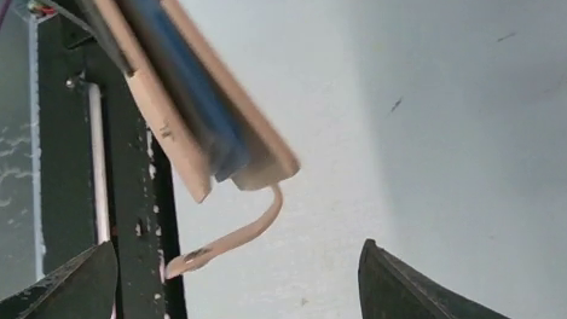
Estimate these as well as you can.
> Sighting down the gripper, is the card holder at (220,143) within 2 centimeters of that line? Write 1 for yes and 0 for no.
0
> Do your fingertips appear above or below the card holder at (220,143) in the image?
below
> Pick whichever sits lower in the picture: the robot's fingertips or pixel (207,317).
pixel (207,317)
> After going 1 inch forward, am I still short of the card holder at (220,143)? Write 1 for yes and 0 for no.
0
